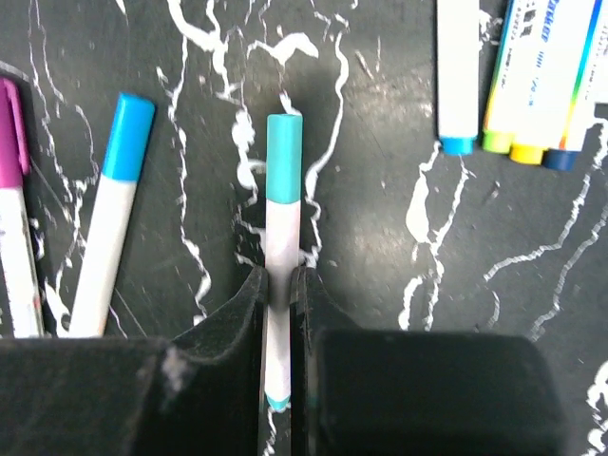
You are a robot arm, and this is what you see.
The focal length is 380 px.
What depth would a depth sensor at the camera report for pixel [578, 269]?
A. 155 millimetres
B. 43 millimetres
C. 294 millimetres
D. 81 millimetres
A. 155 millimetres
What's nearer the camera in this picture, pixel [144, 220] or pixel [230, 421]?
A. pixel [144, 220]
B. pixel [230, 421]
B. pixel [230, 421]
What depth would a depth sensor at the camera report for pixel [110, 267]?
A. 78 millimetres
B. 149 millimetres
B. 149 millimetres
